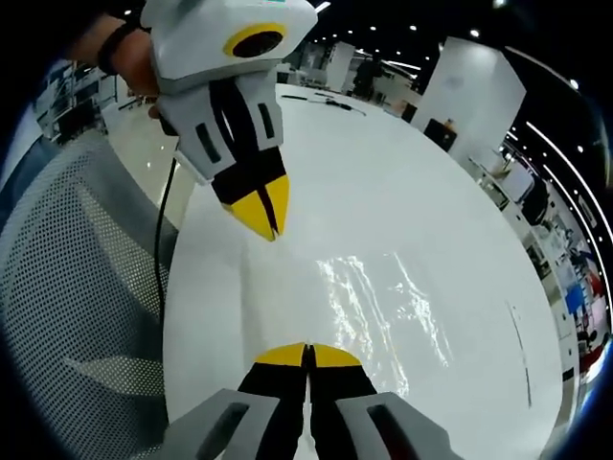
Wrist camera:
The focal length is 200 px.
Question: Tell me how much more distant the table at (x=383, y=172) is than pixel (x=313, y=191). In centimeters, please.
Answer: 12.4cm.

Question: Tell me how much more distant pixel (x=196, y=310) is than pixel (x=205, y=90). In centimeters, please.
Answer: 7.5cm.

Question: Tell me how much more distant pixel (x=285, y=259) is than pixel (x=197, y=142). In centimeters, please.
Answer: 12.4cm.

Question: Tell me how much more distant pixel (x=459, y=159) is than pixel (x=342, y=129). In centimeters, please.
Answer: 94.6cm.

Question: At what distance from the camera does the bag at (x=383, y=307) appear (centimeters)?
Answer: 21.2cm.

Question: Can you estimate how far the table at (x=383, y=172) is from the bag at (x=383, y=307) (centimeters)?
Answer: 34.5cm.

